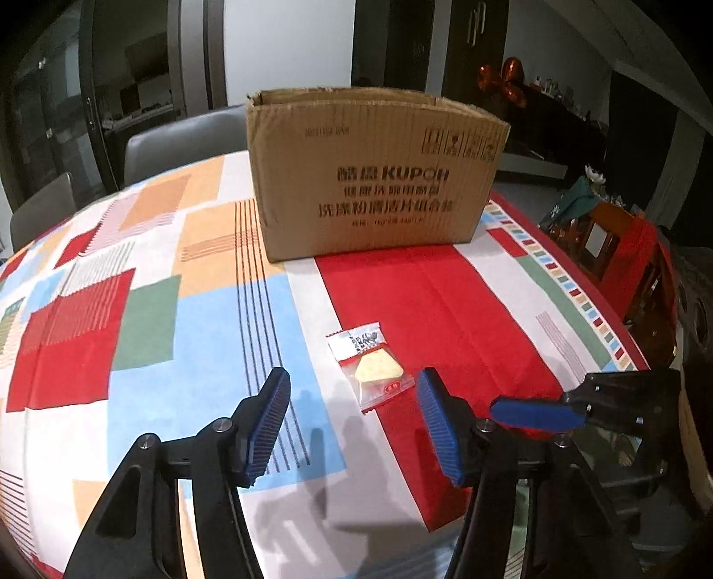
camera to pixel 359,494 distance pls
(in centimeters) approximately 13.6 centimeters
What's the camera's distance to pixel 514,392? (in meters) approximately 0.182 meters
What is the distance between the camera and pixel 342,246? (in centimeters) approximately 26.6 centimeters
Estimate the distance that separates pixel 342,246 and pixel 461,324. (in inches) approximately 5.3 inches
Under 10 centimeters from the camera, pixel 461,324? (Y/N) N
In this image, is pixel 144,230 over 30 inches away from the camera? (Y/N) N
